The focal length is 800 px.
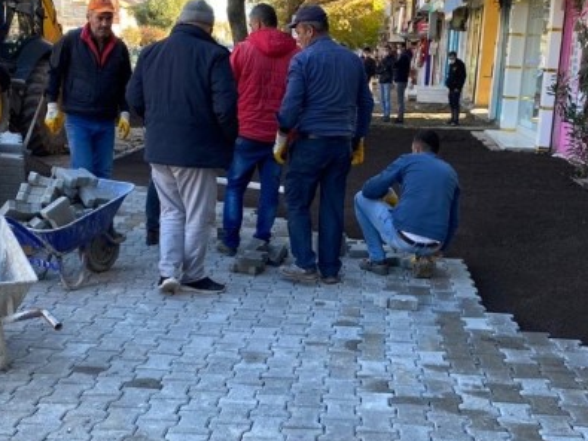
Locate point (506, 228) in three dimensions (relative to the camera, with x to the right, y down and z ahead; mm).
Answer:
(2240, 88, 8400)

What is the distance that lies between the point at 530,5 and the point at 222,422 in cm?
1602

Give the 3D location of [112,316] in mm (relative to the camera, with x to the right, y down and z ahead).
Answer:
(-1209, 643, 5380)

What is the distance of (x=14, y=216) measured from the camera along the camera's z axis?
5603 millimetres

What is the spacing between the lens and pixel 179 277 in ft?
19.5

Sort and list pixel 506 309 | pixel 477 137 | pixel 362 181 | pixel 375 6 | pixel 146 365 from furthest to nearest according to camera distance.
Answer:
pixel 375 6 → pixel 477 137 → pixel 362 181 → pixel 506 309 → pixel 146 365

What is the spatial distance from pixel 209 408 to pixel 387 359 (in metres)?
1.22

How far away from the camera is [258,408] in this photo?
404 centimetres

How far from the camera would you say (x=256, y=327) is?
17.3 ft

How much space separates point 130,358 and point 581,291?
3633 millimetres

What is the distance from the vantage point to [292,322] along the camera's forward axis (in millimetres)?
5357

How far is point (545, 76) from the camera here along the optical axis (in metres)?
14.4

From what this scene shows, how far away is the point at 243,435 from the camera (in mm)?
3742

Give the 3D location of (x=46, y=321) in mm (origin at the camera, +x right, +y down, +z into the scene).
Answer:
(-1554, 635, 5094)

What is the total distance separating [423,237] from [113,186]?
95.0 inches

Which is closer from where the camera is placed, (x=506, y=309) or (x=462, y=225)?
(x=506, y=309)

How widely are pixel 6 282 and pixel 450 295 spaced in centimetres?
324

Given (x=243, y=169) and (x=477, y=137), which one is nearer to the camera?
(x=243, y=169)

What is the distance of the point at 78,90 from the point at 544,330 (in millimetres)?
4216

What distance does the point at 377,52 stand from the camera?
3203 centimetres

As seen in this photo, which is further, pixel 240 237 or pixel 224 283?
pixel 240 237

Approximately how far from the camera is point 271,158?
687 centimetres

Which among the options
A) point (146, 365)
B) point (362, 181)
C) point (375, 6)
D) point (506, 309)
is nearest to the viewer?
point (146, 365)
